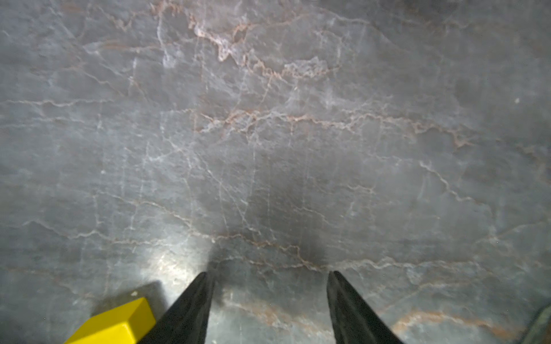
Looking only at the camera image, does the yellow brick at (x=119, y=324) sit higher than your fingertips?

No.

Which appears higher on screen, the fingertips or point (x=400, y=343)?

The fingertips.

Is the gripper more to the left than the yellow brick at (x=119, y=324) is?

No.

